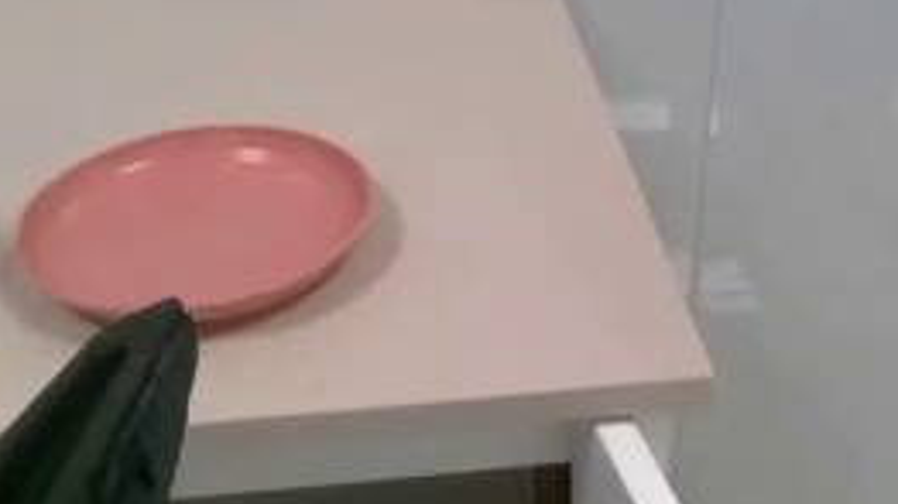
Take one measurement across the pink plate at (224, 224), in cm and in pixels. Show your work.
Real size ≈ 16.2 cm
Edges: (22, 224), (365, 224)
Size in pixels = 365 − 22 = 343 px
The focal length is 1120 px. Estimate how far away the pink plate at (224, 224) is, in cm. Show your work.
Distance from the camera = focal length × real size ÷ size in pixels = 1120 × 16.2 ÷ 343 = 52.9 cm
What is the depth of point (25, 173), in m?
0.595
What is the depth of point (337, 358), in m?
0.464
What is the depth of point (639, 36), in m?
0.991
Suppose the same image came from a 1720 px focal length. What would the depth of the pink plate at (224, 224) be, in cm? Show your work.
Distance from the camera = focal length × real size ÷ size in pixels = 1720 × 16.2 ÷ 343 = 81.2 cm
